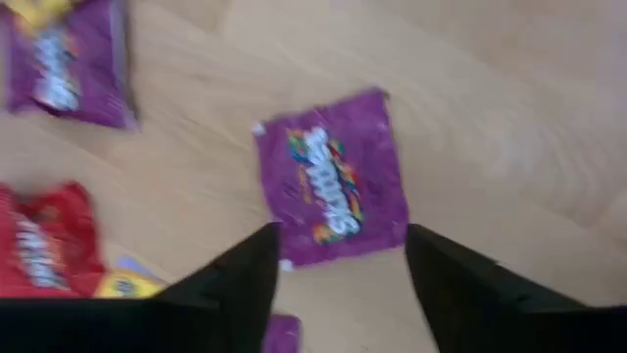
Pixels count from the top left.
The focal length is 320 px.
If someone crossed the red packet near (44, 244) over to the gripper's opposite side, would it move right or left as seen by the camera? Right.
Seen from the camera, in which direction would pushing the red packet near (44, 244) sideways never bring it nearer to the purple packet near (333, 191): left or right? Left.
